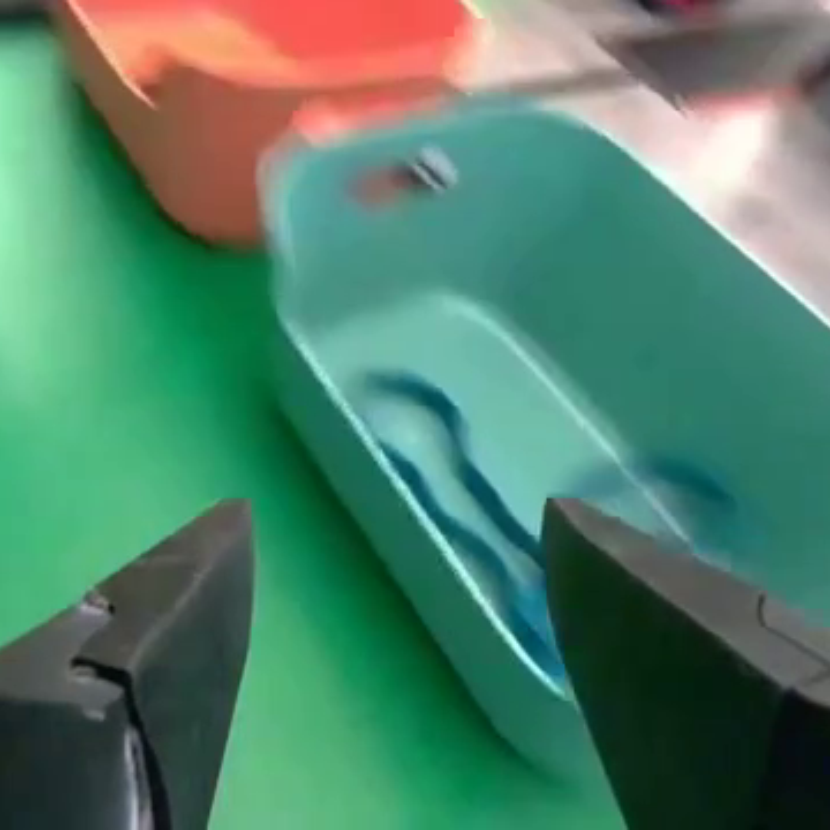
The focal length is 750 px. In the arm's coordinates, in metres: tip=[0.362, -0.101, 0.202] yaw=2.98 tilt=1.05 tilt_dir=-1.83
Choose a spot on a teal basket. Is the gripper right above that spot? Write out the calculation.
Teal basket: at (672, 464)
Where the gripper would land: (256, 820)
Gap right in the picture ≈ 0.196 m
Gap up in the picture ≈ 0.161 m
Picture right, in the arm's axes = (cos(yaw), sin(yaw)) = (cos(2.98), sin(2.98)) = (-0.987, 0.161)
Picture up, in the arm's axes = (-sin(yaw), cos(yaw)) = (-0.161, -0.987)
Move = gap right · picture right + gap up · picture up = 0.196 · (-0.987, 0.161) + 0.161 · (-0.161, -0.987) = (-0.219, -0.127) m
Goal = tip + move = (0.362, -0.101) + (-0.219, -0.127) = (0.143, -0.228) m
Distance to move = √((-0.219)² + (-0.127)²) = 0.253 m
Lined up (within 0.02 m)? 0.253 ≥ 0.02, so no
